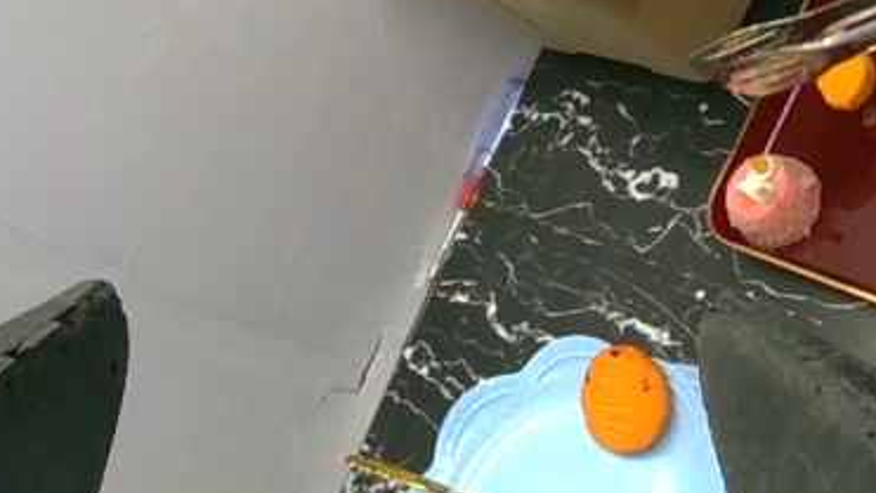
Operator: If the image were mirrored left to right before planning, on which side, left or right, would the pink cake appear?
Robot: Left.
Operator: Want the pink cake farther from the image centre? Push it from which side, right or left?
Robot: Left.
